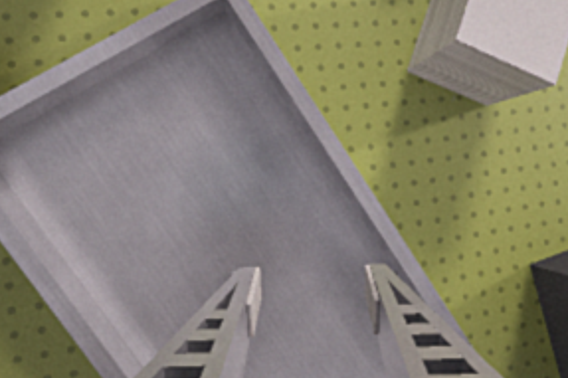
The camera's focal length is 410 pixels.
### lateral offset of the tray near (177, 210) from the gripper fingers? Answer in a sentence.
The arm's lateral step to align the jaws with the tray near (177, 210) is 6.6 centimetres left.

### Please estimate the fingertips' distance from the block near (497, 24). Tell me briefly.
The block near (497, 24) lies roughly 14.4 centimetres from the fingertips.

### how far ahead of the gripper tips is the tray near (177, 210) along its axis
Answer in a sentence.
Moving straight along its axis, the tool tip reaches the level of the tray near (177, 210) after 8.9 centimetres.

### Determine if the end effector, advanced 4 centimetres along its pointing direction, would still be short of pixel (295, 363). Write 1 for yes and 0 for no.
1

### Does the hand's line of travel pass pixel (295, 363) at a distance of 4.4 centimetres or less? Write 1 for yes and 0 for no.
0

